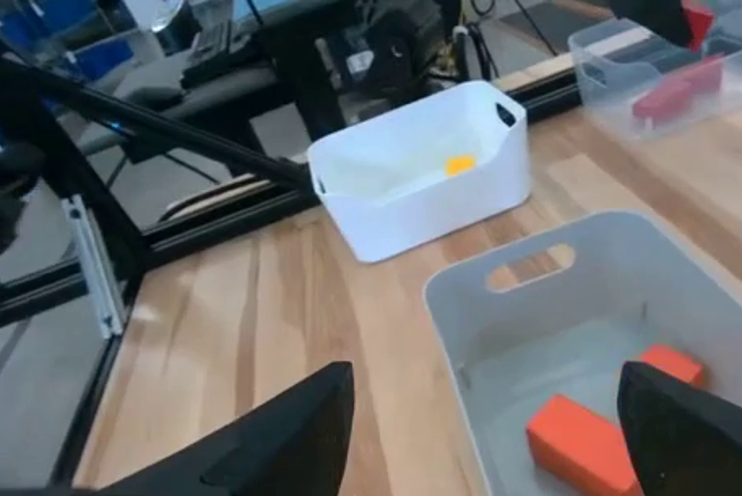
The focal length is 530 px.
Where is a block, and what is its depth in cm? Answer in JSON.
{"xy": [578, 446], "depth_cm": 25.9}
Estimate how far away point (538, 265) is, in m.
0.408
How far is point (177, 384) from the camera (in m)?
0.432
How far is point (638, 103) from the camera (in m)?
0.499
